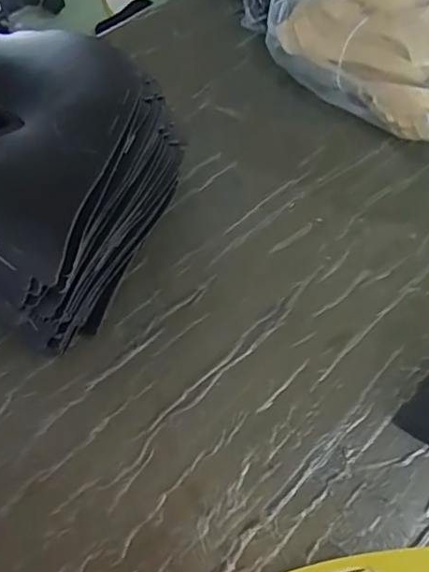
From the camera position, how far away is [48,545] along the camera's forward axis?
353 millimetres

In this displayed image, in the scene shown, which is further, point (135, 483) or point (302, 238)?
point (302, 238)

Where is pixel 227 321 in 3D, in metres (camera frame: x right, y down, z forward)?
(0.011, 0.029, 0.448)

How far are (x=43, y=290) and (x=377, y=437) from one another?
0.249 m

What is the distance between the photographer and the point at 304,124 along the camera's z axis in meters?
0.599

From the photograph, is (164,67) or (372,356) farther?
(164,67)

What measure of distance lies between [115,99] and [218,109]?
0.205m

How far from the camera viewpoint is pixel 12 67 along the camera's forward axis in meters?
0.443

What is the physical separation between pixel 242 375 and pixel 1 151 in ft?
0.786

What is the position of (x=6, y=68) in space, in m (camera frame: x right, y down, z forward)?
(-0.166, -0.173, 0.443)

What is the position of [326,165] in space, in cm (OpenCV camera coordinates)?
(11.2, -11.9, 54.1)

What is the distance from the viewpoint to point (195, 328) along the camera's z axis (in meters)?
0.448

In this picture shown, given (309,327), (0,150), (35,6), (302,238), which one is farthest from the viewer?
(35,6)

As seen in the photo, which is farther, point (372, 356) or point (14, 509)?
point (372, 356)

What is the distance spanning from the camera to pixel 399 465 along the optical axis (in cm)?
36.5

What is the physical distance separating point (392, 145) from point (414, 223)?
10.6cm

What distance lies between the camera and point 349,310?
1.455 feet

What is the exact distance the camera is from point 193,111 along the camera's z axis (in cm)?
60.5

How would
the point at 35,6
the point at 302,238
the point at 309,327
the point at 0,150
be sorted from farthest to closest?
the point at 35,6 > the point at 302,238 > the point at 309,327 > the point at 0,150

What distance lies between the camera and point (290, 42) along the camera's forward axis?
59.1 cm

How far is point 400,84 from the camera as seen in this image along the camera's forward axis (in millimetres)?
528

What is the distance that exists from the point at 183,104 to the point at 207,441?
394mm

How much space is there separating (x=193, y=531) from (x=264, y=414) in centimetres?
9.4
